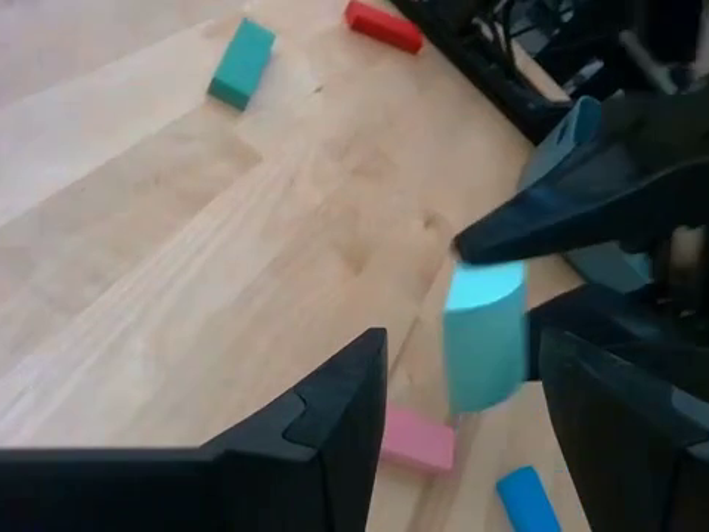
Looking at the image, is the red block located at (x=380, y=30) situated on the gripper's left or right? left
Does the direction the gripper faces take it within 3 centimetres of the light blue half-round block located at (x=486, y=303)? yes
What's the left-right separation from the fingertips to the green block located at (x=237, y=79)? 12.5 centimetres to the left
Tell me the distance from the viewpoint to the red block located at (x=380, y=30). 43.4 centimetres
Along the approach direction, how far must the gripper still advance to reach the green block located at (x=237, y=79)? 22.9 centimetres
